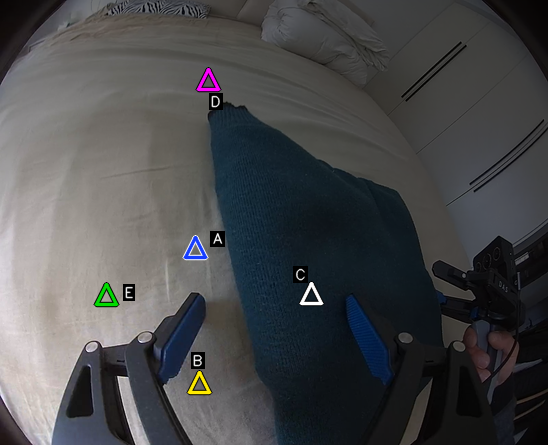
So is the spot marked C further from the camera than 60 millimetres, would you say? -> Yes
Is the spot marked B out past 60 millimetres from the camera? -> Yes
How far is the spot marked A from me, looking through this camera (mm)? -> 133
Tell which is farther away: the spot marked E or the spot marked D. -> spot marked D
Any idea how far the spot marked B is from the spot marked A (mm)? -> 86
